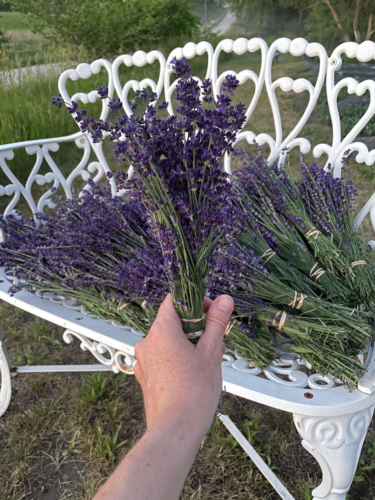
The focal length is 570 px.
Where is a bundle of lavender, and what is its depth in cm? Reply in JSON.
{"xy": [178, 177], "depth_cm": 66.0}
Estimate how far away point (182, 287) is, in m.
0.712
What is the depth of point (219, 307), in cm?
76.0
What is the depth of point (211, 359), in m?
0.708
